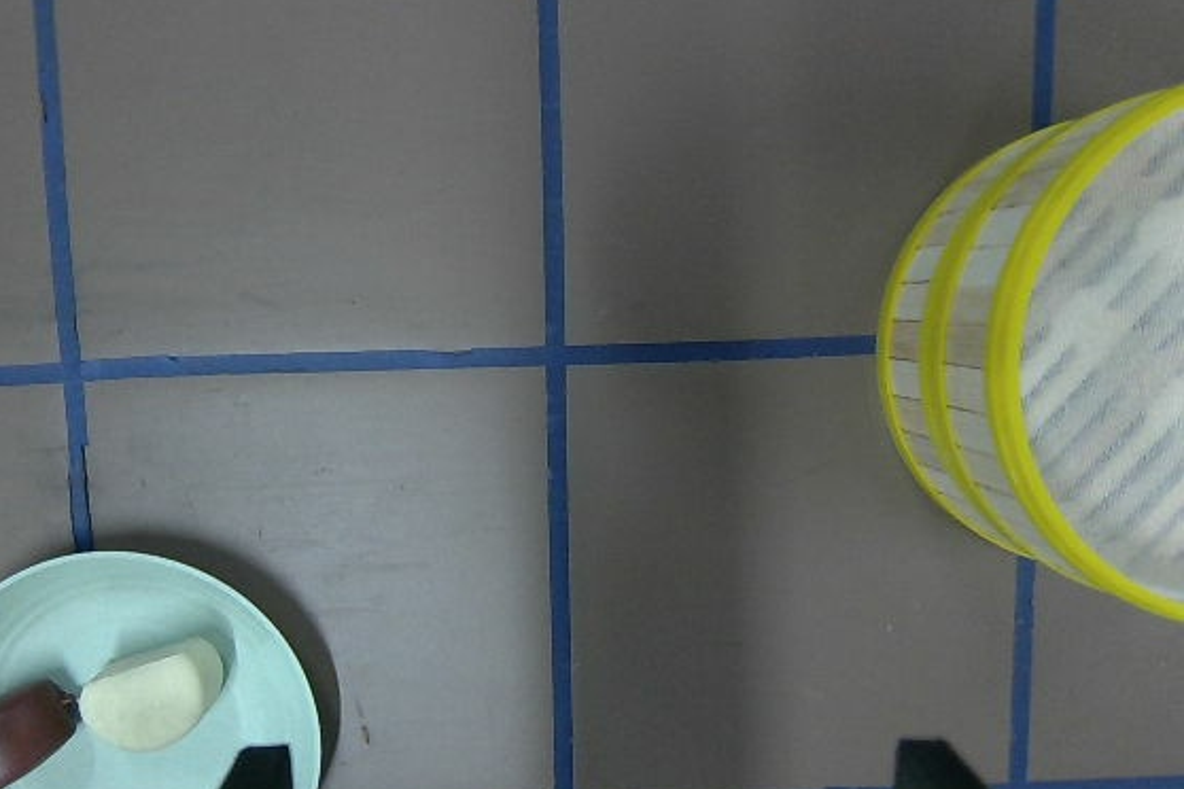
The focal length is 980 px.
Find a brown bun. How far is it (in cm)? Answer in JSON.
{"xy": [3, 743], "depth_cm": 46.7}
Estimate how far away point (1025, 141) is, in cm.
46.0
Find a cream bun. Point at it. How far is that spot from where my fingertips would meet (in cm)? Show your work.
Where the fingertips would meet: pixel (586, 767), depth: about 16.0 cm
Cream bun: pixel (155, 694), depth: about 46.6 cm
Forward = object depth - fingertip depth = 46.6 - 16.0 = 30.6 cm
Right of the fingertips: about -18.2 cm
Down from the fingertips: about 7.7 cm
Total distance = sqrt(forward^2 + right^2 + down^2) = sqrt(30.6^2 + (-18.2)^2 + 7.7^2) = 36.4 cm
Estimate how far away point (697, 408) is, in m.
0.497
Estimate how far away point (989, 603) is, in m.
0.510
